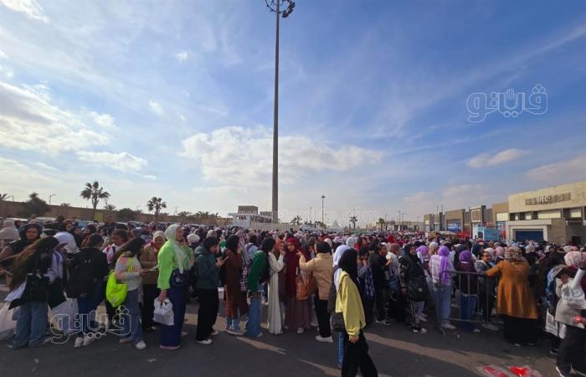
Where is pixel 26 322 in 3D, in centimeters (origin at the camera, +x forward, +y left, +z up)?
(473, 414, -207)

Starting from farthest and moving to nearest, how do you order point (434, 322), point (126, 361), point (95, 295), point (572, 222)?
point (572, 222), point (434, 322), point (95, 295), point (126, 361)

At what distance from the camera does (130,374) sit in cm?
397

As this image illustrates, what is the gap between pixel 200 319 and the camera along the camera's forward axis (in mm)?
5055

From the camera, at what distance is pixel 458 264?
682 cm

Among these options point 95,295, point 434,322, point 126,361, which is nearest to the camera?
point 126,361

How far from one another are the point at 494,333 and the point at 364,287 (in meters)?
2.85

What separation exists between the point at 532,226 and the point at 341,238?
3433 centimetres

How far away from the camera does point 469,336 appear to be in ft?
19.0

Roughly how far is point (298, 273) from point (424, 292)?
8.12 feet

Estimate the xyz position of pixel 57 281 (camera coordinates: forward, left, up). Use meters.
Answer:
(4.96, 3.83, -1.50)

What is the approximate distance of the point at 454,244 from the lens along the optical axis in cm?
1134

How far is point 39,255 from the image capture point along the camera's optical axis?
15.7 feet

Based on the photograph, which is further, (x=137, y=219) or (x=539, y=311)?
(x=137, y=219)

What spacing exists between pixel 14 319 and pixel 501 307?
832 centimetres

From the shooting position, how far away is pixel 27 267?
4652 millimetres

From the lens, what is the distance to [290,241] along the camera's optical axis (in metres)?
6.23

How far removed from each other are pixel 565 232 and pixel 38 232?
4488cm

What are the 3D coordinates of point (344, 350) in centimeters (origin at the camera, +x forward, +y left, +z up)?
(372, -63, -198)

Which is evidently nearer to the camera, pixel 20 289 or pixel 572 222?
pixel 20 289

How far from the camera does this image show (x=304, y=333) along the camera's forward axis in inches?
226

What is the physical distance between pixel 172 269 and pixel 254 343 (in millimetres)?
1856

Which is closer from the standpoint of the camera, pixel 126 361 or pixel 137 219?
pixel 126 361
